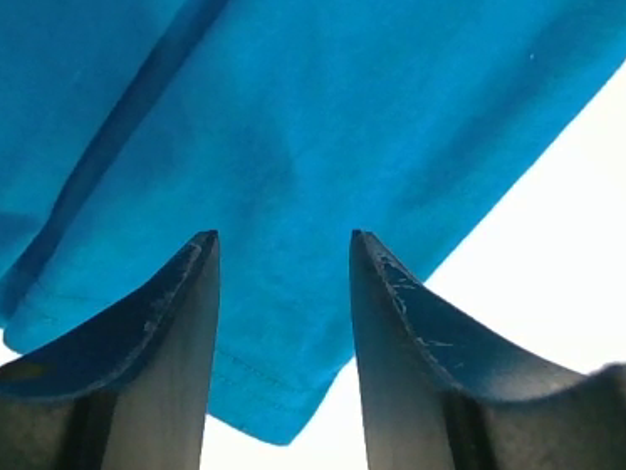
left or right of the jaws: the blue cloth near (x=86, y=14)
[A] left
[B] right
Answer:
[A]
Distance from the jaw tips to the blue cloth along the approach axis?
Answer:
3.0 cm.
